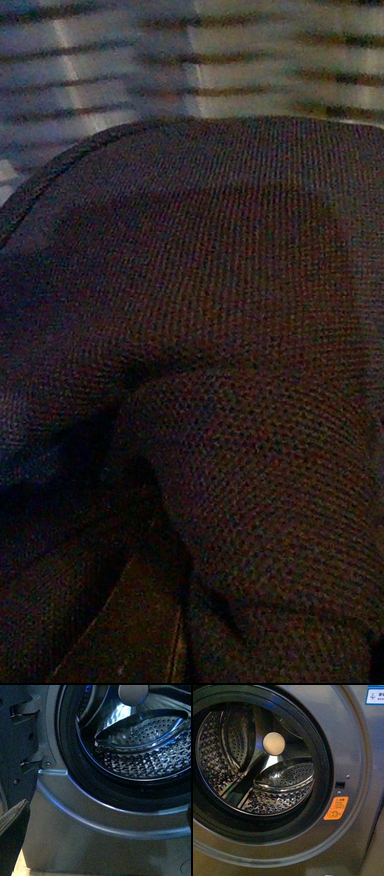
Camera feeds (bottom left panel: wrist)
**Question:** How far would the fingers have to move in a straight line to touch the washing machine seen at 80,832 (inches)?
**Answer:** 15.6 in

